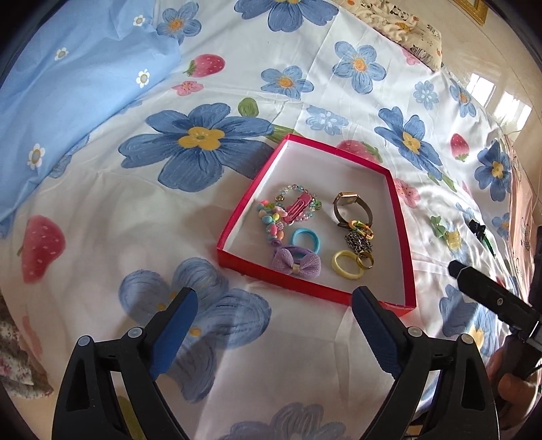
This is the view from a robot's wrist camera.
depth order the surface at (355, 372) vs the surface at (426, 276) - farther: the surface at (426, 276)
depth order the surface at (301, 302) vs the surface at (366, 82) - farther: the surface at (366, 82)
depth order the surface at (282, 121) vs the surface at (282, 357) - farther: the surface at (282, 121)
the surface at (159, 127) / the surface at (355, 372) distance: 461 mm
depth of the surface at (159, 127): 317 mm
